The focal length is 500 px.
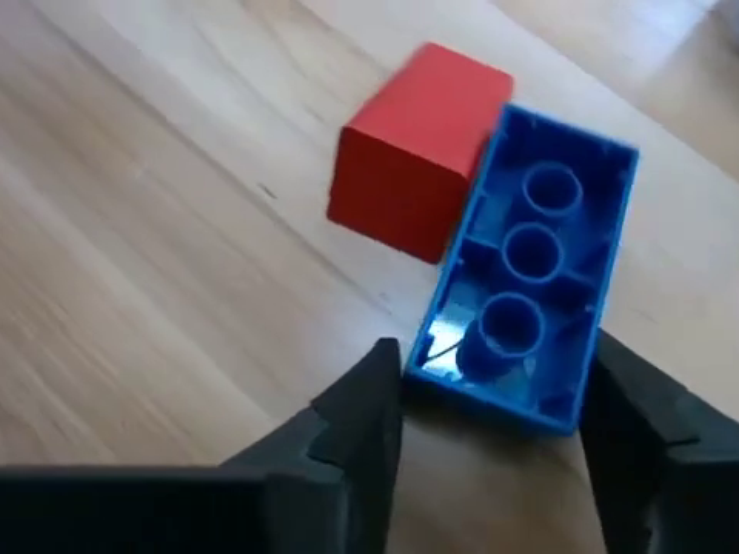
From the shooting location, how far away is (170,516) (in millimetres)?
38

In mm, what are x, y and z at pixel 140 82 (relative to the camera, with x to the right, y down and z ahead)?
(-53, -46, 123)

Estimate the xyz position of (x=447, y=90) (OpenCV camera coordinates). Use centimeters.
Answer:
(1.8, -4.3, 11.4)

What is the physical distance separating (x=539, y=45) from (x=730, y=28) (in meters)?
0.066

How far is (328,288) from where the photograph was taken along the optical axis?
4.27 inches

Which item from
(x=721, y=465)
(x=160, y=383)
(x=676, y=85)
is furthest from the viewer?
(x=676, y=85)

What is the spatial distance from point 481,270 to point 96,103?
0.095 metres

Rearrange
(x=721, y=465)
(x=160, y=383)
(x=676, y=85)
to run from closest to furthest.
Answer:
1. (x=721, y=465)
2. (x=160, y=383)
3. (x=676, y=85)

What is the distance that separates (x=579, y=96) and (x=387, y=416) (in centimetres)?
10.4

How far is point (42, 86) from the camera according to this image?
0.121 metres

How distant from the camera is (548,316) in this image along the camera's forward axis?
9.5cm

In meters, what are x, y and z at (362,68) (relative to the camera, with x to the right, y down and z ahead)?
(-0.001, -0.054, 0.129)

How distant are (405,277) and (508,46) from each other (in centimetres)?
7.5

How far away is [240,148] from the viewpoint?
4.67 inches

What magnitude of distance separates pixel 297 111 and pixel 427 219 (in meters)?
0.044

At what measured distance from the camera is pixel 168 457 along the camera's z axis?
0.314 feet

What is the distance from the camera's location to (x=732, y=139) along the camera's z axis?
13.0cm

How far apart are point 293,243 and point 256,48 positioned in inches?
2.14

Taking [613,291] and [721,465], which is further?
[613,291]

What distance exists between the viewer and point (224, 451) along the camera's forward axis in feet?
0.317

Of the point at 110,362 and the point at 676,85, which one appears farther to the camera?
the point at 676,85

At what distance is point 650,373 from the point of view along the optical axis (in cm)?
7.5

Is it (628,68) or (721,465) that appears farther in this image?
(628,68)
